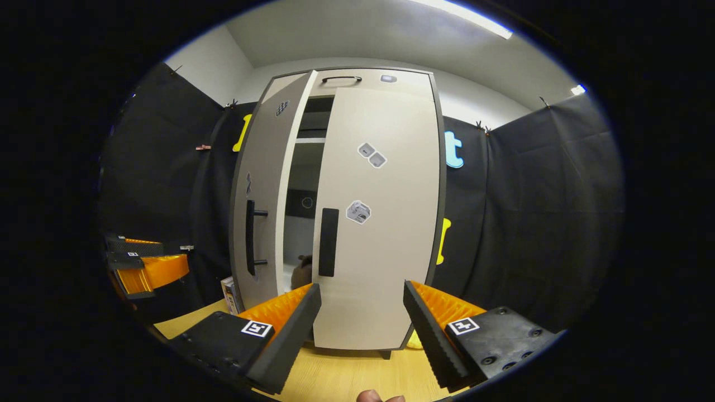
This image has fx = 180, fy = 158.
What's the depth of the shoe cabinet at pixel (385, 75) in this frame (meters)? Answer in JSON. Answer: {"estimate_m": 0.387}
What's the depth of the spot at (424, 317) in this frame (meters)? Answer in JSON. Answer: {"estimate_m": 0.082}
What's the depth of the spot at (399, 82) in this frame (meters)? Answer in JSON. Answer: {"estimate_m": 0.383}
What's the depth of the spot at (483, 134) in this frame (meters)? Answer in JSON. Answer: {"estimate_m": 1.028}
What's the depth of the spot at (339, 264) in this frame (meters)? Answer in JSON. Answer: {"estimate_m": 0.357}
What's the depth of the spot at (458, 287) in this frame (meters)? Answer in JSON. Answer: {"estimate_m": 0.970}
